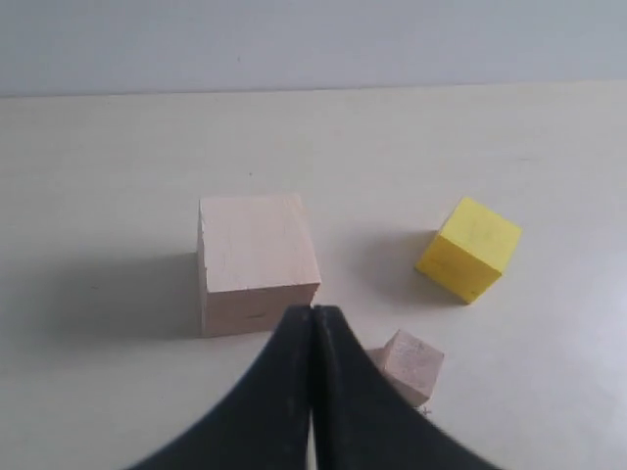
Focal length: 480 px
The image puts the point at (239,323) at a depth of 36.9cm.
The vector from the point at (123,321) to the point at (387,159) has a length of 32.2cm.
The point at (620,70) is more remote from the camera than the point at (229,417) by 69.4cm.
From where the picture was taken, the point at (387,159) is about 54.6cm away.
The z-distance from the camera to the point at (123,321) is 37.4cm.
